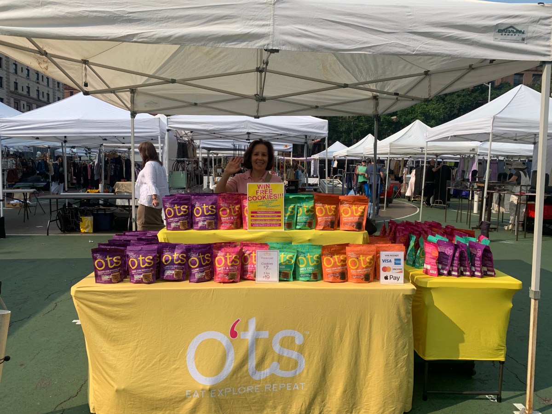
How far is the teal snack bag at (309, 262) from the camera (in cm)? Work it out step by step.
Edges: (307, 243), (307, 281)
True size ≈ 24.9 cm
Size in pixels = 281 - 243 = 38 px
Focal length ≈ 400 px
Distance = focal length × true size / size in pixels = 400 × 24.9 / 38 = 262.1 cm
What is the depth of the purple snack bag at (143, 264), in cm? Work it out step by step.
Edges: (141, 245), (141, 283)
True size ≈ 24.3 cm
Size in pixels = 283 - 245 = 38 px
Distance = focal length × true size / size in pixels = 400 × 24.3 / 38 = 255.8 cm
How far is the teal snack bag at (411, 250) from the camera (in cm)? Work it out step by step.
Edges: (414, 235), (409, 265)
True size ≈ 23.4 cm
Size in pixels = √((414 - 409)² + (265 - 235)²) = 30 px
Distance = focal length × true size / size in pixels = 400 × 23.4 / 30 = 312.0 cm
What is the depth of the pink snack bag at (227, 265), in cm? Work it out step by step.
Edges: (227, 242), (227, 283)
True size ≈ 26.2 cm
Size in pixels = 283 - 242 = 41 px
Distance = focal length × true size / size in pixels = 400 × 26.2 / 41 = 255.6 cm
